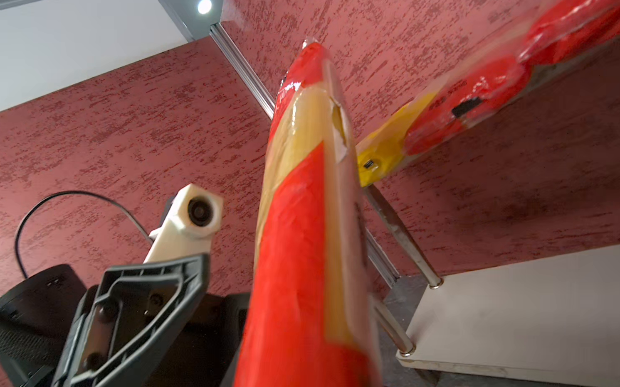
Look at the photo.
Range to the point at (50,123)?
61.2 cm
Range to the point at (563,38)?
16.2 cm
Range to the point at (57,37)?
68.7 cm
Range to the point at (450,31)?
48.0 cm
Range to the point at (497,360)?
38.5 cm
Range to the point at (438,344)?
46.7 cm
